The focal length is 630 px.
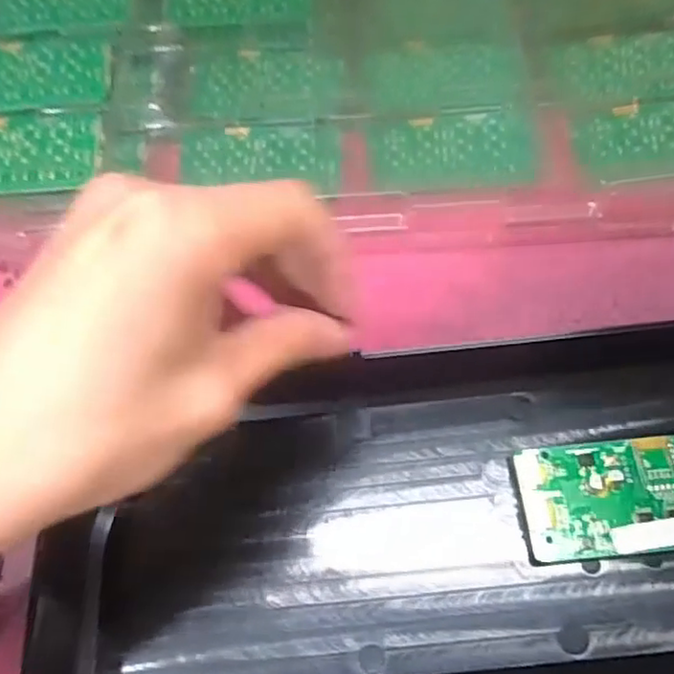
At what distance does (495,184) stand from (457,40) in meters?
0.115

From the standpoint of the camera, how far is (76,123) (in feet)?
1.174

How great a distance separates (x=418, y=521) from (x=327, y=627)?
0.059 m

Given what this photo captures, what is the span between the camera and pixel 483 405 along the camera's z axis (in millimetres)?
298

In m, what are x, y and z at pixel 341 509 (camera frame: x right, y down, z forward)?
(0.002, 0.078, 0.282)

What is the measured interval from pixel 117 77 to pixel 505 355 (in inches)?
11.19

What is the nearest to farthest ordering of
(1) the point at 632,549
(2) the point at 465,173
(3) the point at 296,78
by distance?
1. (1) the point at 632,549
2. (2) the point at 465,173
3. (3) the point at 296,78

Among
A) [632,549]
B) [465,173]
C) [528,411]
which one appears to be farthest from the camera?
[465,173]

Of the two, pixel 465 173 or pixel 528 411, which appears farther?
pixel 465 173

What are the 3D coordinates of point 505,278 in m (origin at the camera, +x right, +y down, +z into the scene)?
(0.088, -0.031, 0.328)

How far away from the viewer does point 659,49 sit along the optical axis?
0.388 metres

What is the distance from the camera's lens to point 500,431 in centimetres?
29.4

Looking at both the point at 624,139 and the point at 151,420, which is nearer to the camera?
the point at 151,420

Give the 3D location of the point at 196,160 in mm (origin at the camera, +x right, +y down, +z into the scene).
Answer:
(-81, -102, 367)

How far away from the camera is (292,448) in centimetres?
29.3

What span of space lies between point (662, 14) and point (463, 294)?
0.242 metres

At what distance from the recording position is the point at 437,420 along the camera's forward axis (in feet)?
0.982

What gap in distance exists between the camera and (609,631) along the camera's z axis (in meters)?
0.250

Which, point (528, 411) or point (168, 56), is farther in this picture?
point (168, 56)

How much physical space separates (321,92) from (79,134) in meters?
0.142

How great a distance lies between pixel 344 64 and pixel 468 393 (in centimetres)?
22.7

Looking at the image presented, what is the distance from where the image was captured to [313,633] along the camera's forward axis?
0.844 ft

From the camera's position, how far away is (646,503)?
0.266m
